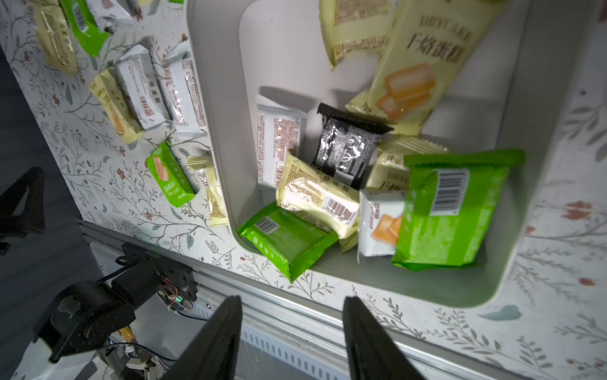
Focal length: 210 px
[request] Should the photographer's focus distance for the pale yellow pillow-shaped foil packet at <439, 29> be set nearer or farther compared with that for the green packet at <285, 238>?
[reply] nearer
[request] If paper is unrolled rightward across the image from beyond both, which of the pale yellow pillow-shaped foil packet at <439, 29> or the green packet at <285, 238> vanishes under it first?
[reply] the green packet
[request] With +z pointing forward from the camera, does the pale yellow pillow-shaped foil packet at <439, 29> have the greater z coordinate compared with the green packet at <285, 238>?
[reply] no
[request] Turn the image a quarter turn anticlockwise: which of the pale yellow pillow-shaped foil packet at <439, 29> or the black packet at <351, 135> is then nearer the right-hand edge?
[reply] the black packet
